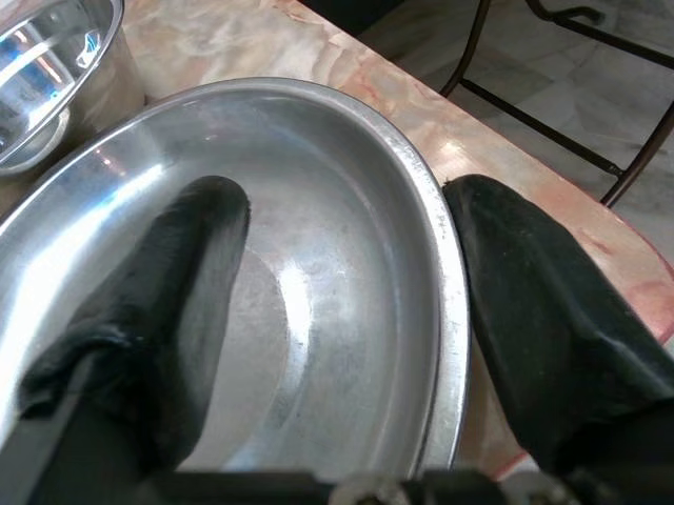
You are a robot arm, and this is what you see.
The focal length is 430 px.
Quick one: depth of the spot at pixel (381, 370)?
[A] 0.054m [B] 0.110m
[B] 0.110m
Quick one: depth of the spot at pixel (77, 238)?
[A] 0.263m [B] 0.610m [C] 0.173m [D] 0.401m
[C] 0.173m
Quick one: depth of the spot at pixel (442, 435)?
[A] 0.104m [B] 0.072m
[B] 0.072m
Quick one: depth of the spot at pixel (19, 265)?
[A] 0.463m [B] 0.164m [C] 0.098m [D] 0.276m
[B] 0.164m
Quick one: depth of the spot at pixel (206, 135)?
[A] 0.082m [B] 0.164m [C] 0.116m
[B] 0.164m
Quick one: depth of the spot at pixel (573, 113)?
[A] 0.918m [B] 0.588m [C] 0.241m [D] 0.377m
[A] 0.918m
